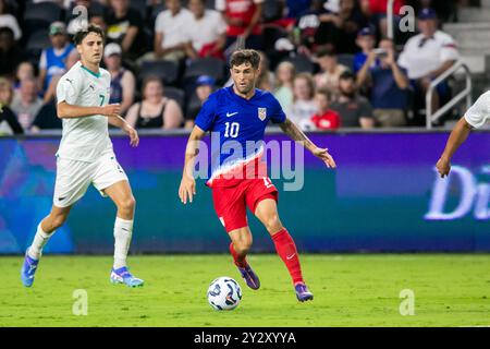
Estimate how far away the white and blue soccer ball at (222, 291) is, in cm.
1121.9
